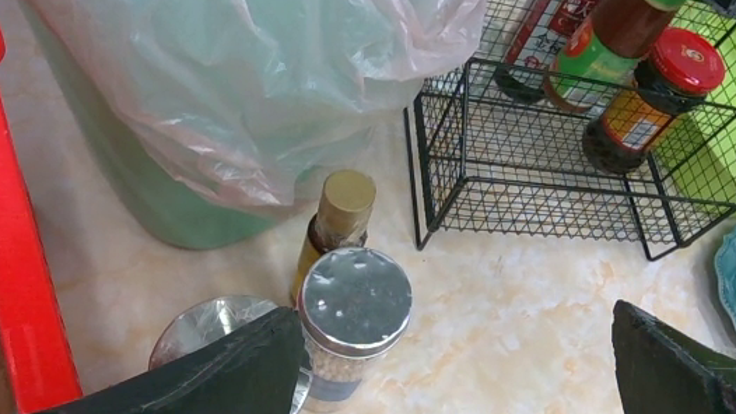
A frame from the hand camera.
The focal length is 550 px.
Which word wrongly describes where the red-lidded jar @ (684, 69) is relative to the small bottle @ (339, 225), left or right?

left

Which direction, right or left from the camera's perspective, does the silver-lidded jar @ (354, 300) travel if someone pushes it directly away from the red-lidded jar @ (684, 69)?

left

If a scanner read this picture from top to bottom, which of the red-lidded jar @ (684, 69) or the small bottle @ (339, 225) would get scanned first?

the red-lidded jar

